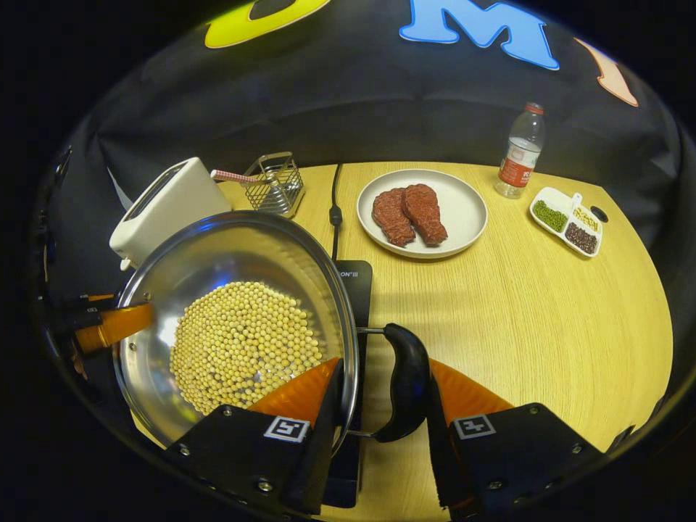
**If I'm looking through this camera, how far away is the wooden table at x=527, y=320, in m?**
0.227 m.

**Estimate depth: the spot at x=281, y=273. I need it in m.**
0.205 m.

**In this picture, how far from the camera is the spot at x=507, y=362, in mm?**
201 mm.

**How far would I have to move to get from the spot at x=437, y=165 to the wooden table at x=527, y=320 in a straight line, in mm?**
421 mm.

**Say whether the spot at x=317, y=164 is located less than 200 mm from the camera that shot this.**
No.

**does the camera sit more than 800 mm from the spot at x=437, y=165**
No.

